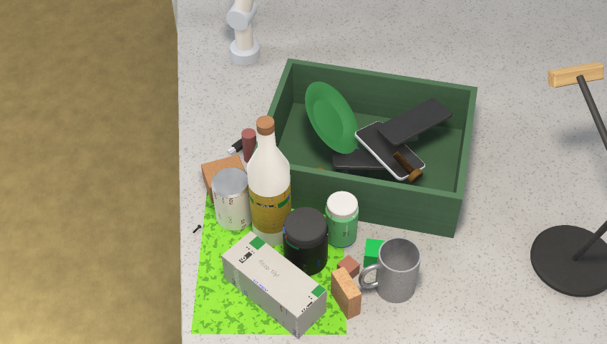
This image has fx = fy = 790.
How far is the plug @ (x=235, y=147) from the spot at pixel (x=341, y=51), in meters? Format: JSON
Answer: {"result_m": 0.39}
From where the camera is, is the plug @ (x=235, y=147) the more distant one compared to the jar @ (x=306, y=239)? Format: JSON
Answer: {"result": true}
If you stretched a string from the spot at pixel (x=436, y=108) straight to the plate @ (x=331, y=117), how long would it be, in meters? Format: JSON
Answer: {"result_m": 0.21}
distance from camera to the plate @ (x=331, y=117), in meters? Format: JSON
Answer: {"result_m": 1.59}
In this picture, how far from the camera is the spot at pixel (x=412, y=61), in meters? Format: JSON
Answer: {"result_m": 1.84}
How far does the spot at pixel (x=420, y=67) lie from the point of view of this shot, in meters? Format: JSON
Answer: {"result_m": 1.82}
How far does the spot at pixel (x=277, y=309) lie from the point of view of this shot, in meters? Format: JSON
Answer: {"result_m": 1.36}
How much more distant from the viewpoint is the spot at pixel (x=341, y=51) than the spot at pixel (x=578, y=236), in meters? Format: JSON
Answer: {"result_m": 0.37}
